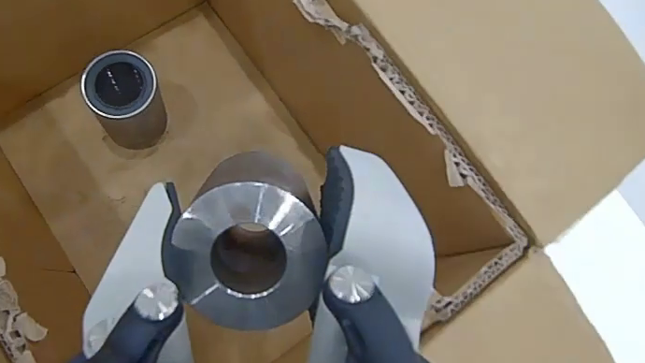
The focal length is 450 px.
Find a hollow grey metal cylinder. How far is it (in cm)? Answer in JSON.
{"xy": [120, 87], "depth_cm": 33.2}
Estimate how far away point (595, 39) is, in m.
0.233
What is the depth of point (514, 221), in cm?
22.0
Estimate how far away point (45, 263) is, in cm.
29.1
